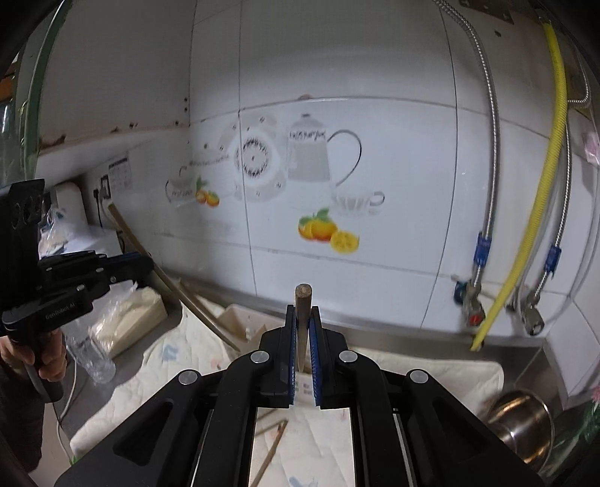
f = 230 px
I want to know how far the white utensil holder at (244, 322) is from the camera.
15.7 in
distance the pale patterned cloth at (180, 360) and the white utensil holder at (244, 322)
7.7 in
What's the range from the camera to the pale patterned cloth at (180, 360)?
16.5 in
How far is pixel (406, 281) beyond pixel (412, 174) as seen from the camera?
2.6 in
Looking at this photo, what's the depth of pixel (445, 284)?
12.2 in
